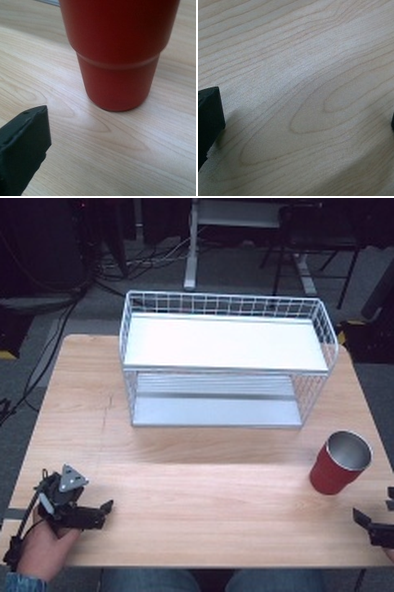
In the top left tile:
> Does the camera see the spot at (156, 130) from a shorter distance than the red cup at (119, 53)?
Nope
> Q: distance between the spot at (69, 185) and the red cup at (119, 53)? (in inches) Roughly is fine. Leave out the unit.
4
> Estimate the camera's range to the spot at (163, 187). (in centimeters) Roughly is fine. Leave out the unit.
14
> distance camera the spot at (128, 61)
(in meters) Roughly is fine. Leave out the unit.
0.12
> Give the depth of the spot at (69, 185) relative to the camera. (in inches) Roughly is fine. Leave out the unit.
6
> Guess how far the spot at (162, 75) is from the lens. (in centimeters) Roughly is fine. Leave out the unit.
21
